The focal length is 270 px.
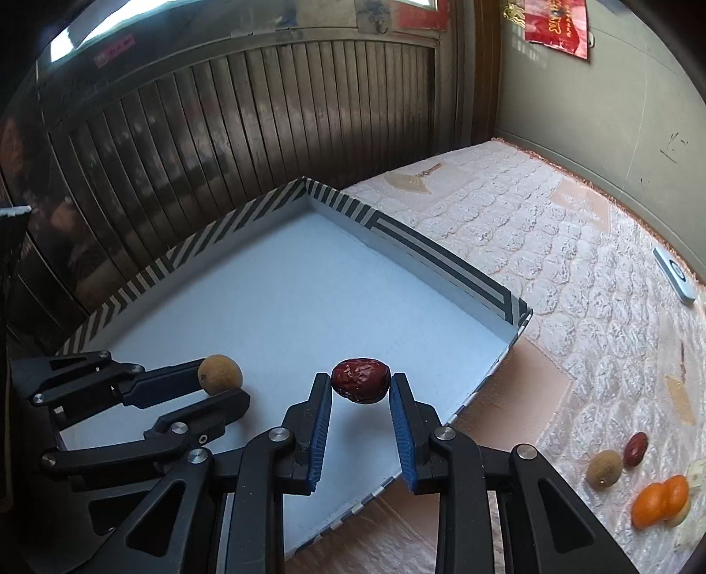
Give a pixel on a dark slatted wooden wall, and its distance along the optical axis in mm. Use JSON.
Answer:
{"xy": [220, 123], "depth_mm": 236}

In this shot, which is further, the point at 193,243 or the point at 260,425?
the point at 193,243

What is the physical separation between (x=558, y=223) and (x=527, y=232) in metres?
0.065

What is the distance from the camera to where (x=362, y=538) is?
97mm

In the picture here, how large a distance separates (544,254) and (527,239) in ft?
0.077

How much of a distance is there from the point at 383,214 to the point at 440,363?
11.0 cm

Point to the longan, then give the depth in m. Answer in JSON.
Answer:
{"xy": [220, 373], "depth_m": 0.131}

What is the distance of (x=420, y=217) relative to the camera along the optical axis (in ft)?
0.795

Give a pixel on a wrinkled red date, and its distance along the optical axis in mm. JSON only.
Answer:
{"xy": [360, 385], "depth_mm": 115}

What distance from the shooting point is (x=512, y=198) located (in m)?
0.268

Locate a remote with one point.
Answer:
(675, 274)

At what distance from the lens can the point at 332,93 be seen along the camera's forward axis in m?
0.301

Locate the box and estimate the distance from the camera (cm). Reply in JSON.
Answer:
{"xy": [441, 261], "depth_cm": 16.7}

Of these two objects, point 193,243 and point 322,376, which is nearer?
point 322,376

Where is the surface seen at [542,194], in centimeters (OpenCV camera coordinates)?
(25.3, -16.1, 27.6)

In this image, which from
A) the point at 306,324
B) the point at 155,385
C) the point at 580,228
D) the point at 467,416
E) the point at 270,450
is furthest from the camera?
the point at 580,228

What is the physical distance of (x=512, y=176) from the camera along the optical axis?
307mm

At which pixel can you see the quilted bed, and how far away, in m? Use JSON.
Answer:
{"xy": [573, 274], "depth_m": 0.187}

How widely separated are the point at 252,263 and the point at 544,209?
32.9cm

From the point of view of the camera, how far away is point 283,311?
0.598 feet

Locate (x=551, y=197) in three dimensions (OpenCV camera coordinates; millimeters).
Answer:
(266, -157, 271)

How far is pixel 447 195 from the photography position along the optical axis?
0.269m

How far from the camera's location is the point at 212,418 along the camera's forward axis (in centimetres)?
10.4
